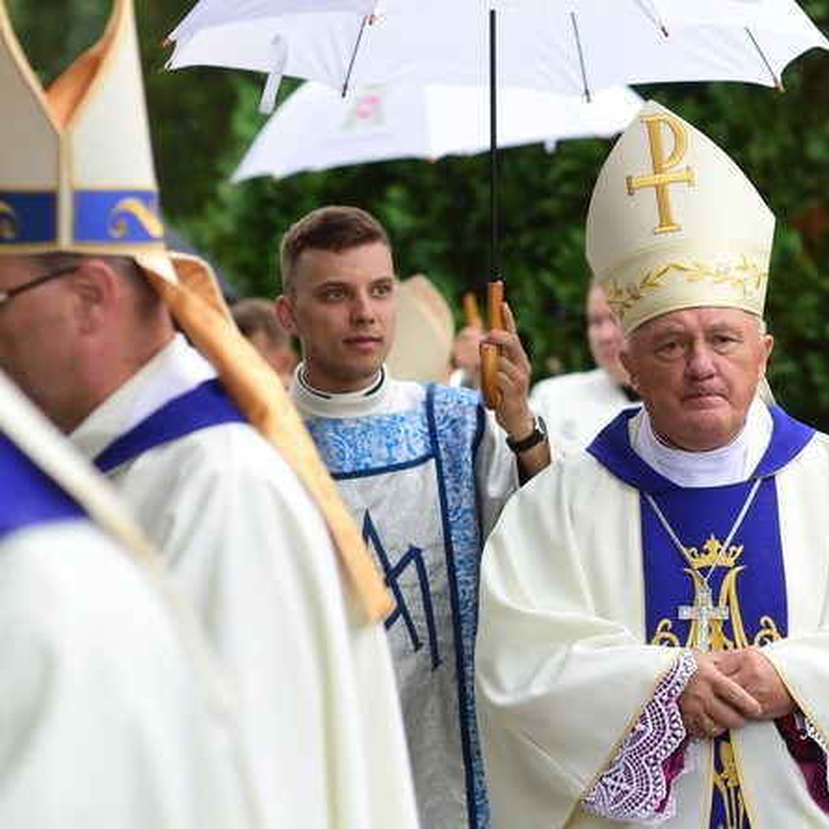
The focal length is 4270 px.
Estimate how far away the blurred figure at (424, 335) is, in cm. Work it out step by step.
Opposite edges: (421, 273), (413, 381)
Real size: about 35.8 cm
Size in pixels = sqrt((421 - 413)^2 + (381 - 273)^2) = 108 px
Distance from the camera = focal length * real size / size in pixels = 4270 * 35.8 / 108 = 1415.4 cm
